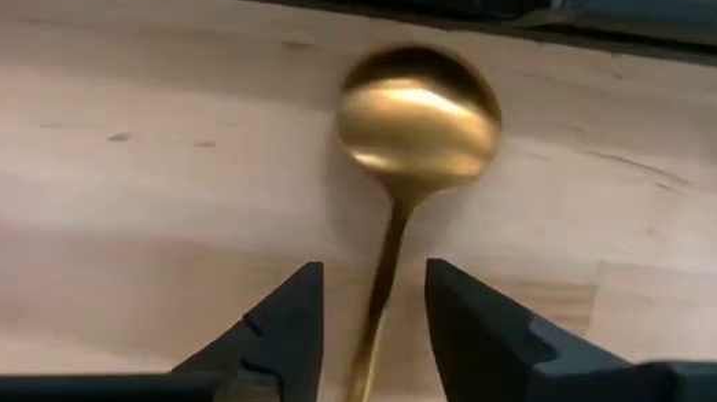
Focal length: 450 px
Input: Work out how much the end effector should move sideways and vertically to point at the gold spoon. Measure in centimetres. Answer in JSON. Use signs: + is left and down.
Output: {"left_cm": -1.0, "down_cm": -3.9}
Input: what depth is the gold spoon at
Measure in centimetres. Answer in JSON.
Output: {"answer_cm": 11.0}
